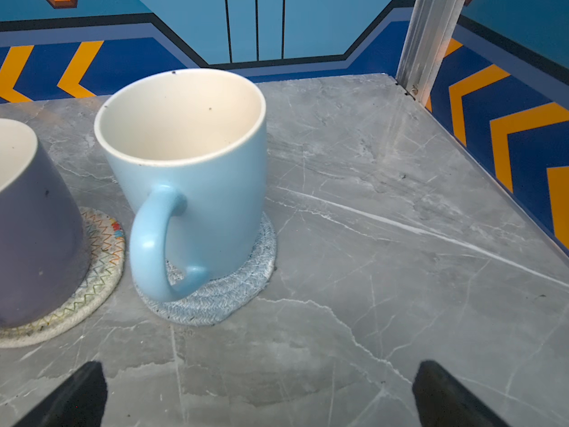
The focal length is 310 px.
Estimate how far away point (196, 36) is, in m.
0.398
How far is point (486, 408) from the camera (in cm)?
7.2
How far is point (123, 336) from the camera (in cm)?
18.8
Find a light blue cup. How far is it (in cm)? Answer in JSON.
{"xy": [207, 184], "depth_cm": 13.2}
